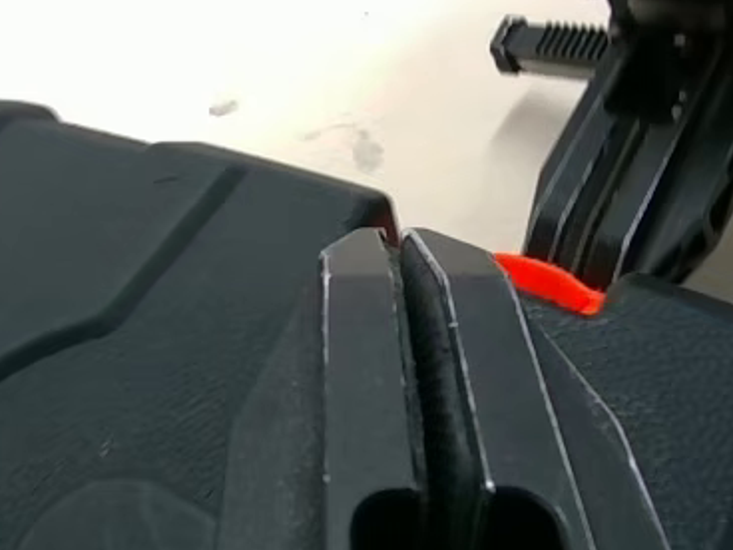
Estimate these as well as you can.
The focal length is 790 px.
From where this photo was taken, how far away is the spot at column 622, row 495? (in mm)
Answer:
59 millimeters
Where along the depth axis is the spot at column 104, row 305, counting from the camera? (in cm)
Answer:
12.6 centimeters
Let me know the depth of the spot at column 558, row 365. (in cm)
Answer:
6.9 centimeters
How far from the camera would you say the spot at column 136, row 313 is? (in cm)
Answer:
12.4 centimeters
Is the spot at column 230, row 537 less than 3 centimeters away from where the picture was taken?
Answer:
No
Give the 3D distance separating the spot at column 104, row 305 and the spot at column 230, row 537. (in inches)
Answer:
3.1 inches
